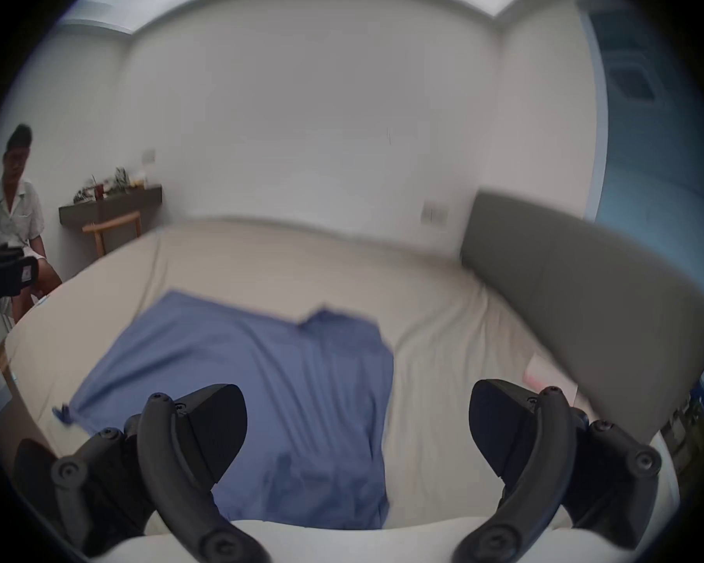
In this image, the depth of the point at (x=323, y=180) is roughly 127.5cm.
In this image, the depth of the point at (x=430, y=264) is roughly 140.8cm.
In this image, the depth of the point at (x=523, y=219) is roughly 85.5cm.
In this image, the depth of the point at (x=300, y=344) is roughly 54.3cm.
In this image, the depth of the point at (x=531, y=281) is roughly 77.8cm.
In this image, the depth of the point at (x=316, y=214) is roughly 136.4cm.
